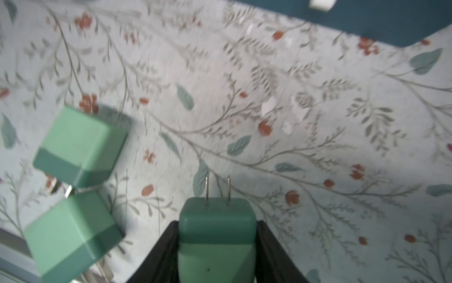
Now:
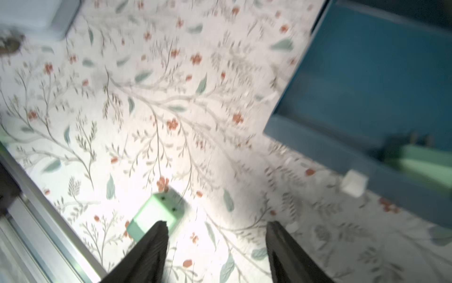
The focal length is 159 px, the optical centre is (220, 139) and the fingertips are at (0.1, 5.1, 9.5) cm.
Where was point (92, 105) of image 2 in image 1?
out of view
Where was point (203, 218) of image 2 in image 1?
[156, 129]
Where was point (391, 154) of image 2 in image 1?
out of view
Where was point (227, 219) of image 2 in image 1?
[187, 121]
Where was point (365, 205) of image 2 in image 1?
[344, 55]
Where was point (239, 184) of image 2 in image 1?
[194, 74]
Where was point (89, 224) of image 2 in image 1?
out of view
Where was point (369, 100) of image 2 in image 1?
out of view
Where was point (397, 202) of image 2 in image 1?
[372, 37]
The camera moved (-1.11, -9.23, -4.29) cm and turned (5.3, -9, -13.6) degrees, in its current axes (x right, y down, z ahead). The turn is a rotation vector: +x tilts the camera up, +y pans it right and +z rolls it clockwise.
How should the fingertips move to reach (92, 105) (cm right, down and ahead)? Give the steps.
In image 1: out of view, so can't triangulate
Estimated depth: about 24.0 cm
Right of the camera: about -19.4 cm
Down from the camera: about -4.9 cm
Offset = (right, down, depth) - fingertips = (-19.4, -4.9, 24.0) - (0.1, 5.1, 9.5) = (-19.5, -10.0, 14.5) cm
Between the fingers? no
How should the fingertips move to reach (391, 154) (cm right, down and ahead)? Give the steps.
In image 1: out of view, so can't triangulate
Estimated depth: about 16.3 cm
Right of the camera: about 17.6 cm
Down from the camera: about 1.4 cm
Offset = (right, down, depth) - fingertips = (17.6, 1.4, 16.3) - (0.1, 5.1, 9.5) = (17.5, -3.7, 6.8) cm
Between the fingers? no
